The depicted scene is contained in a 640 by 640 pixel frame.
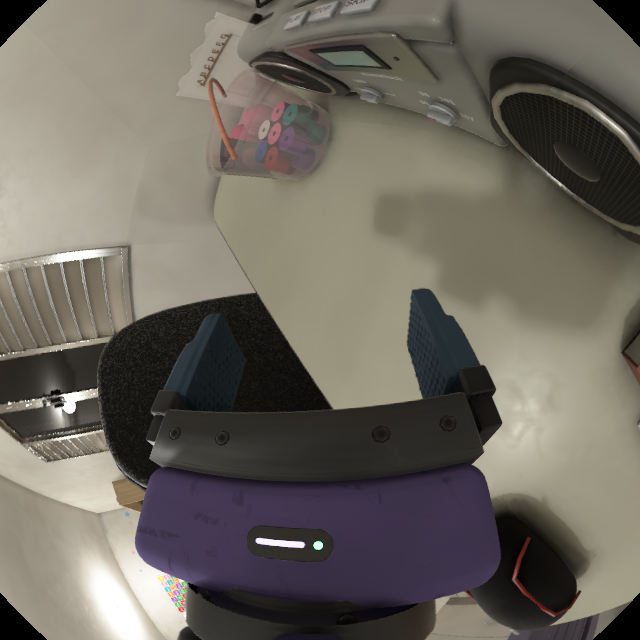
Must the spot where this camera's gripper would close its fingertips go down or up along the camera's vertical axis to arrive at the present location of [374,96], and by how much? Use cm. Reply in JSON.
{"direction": "up", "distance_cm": 21.6}

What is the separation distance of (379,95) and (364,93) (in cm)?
1.9

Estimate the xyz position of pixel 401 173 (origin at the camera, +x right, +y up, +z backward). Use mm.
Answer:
(83, 150, -220)

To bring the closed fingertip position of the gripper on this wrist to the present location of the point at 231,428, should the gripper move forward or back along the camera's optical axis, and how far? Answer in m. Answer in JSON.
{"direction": "back", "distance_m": 0.067}

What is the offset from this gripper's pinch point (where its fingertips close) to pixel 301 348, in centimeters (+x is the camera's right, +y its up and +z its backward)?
(-2.7, -3.9, -25.3)

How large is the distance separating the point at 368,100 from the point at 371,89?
0.54 inches

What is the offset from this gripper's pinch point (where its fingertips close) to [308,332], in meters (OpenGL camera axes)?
(-0.016, -0.013, -0.235)

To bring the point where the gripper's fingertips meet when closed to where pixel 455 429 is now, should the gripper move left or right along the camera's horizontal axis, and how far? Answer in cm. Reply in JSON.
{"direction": "right", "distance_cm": 3.5}

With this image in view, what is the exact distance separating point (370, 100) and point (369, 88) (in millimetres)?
13

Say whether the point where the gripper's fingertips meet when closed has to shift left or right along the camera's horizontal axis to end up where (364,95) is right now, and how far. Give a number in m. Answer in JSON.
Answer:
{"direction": "right", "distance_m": 0.045}

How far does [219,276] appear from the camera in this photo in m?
0.845

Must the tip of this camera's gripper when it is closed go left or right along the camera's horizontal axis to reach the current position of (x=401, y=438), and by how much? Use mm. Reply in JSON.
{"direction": "right", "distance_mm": 21}

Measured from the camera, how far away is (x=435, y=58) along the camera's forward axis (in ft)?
0.230

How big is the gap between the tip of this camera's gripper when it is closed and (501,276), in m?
0.159

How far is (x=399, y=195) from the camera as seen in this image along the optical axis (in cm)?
22.7

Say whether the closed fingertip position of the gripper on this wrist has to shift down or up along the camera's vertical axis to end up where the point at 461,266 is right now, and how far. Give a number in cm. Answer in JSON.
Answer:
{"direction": "up", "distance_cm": 5.2}

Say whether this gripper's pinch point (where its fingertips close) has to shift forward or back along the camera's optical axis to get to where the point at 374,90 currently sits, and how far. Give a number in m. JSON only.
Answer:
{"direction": "forward", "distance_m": 0.033}

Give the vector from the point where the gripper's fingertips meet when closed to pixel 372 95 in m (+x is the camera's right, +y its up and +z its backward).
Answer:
(0.051, 0.219, -0.040)

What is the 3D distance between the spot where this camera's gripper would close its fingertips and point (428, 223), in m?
0.161

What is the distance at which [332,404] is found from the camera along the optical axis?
0.347m
